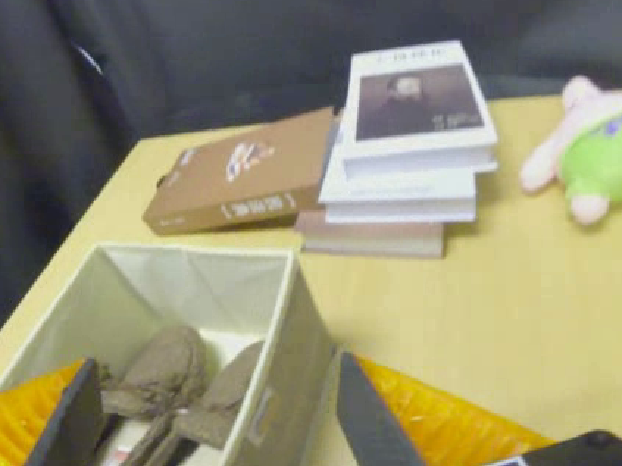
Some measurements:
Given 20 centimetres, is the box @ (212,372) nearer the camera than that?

no

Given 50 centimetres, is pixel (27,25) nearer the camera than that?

no

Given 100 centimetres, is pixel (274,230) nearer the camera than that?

yes

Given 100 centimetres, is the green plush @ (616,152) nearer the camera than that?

yes

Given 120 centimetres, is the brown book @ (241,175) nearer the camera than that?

yes

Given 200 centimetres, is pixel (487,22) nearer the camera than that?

yes

